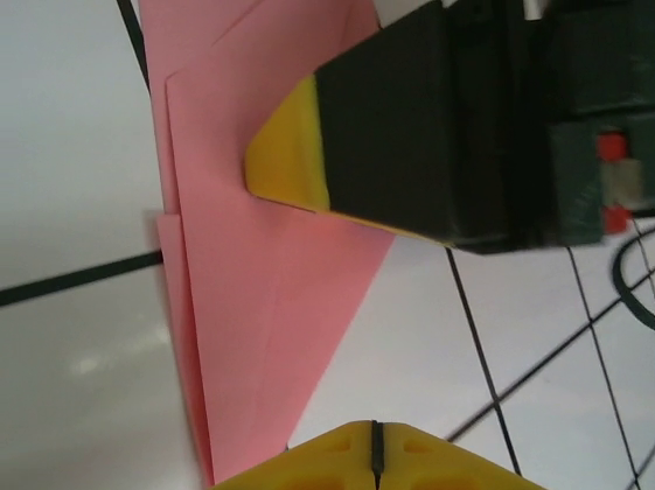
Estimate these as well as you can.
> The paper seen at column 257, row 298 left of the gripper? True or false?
True.
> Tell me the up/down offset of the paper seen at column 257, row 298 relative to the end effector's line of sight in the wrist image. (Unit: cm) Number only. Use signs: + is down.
-0.3
